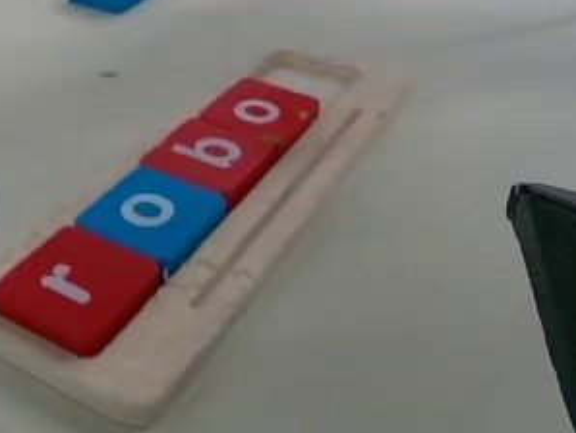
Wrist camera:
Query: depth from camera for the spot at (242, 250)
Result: The camera is 21.3 cm from the spot at (242, 250).
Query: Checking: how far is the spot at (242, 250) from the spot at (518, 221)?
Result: About 11.5 cm apart.
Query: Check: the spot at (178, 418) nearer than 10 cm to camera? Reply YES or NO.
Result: NO.
